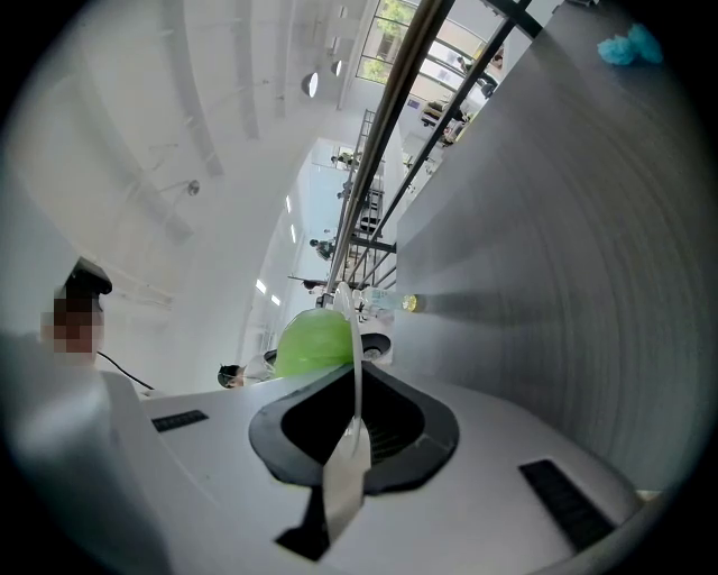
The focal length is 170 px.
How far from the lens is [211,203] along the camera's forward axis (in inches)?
95.37

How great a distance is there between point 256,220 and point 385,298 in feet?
11.826

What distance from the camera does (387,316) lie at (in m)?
2.734

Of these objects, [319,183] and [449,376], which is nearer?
[449,376]

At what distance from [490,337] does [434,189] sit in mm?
562

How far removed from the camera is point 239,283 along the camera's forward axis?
9.336 feet

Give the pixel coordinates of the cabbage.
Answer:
[311, 343]

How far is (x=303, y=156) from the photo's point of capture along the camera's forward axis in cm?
370.7

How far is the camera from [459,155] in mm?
431

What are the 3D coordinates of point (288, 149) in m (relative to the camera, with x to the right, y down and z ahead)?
(-1.784, -3.409, 3.453)

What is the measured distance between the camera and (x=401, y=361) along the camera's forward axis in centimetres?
62.2

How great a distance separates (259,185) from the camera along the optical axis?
3070mm

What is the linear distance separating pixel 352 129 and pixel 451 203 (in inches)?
217.58

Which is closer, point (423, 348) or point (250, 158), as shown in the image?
point (423, 348)

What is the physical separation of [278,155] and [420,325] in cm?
479.2

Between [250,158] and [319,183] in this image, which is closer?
[250,158]

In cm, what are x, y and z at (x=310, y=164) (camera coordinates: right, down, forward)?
(-161.5, -394.7, 479.6)

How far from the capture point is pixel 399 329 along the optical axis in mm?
689
